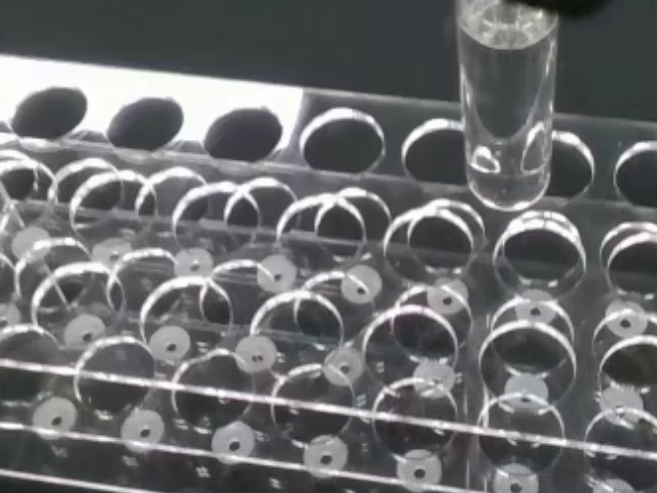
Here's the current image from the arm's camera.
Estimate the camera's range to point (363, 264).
0.334 metres
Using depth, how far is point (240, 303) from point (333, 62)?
0.092 metres
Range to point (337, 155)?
0.358 metres
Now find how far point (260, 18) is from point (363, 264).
0.103 metres
